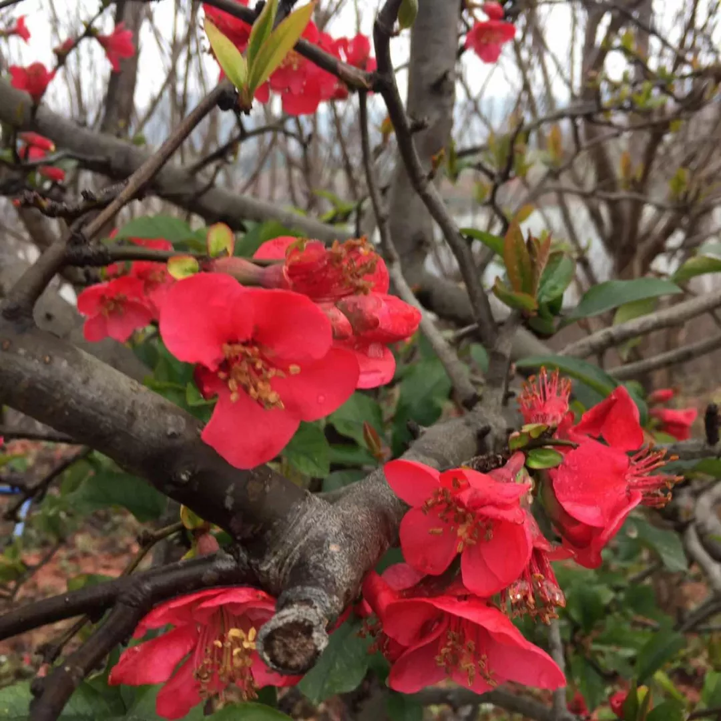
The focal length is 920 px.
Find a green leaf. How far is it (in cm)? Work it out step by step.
Position in the image: (621, 295)
Endpoints: (569, 315), (674, 283)
Apparent span = sqrt((674 - 569)**2 + (315 - 283)**2) = 110 px
Real span ~ 3.6 cm
Depth = focal length * real span / apparent span = 920 * 3.6 / 110 = 30.1 cm
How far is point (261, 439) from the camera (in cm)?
18.8
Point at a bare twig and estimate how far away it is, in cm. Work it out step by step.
Position in the image: (402, 283)
Endpoints: (358, 95), (466, 406)
Apparent span = sqrt((466 - 358)**2 + (406 - 95)**2) = 329 px
Real span ~ 10.4 cm
Depth = focal length * real span / apparent span = 920 * 10.4 / 329 = 29.1 cm
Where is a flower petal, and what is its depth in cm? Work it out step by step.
Position in the image: (248, 430)
Endpoints: (205, 426), (292, 434)
Apparent span = sqrt((292 - 205)**2 + (434 - 426)**2) = 87 px
Real span ~ 1.8 cm
Depth = focal length * real span / apparent span = 920 * 1.8 / 87 = 19.0 cm
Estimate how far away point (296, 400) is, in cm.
19.5
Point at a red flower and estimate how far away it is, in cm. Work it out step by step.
Position in the image: (456, 642)
Endpoints: (363, 595), (564, 679)
Apparent span = sqrt((564 - 363)**2 + (679 - 595)**2) = 218 px
Real span ~ 4.8 cm
Depth = focal length * real span / apparent span = 920 * 4.8 / 218 = 20.3 cm
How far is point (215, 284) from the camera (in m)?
0.179
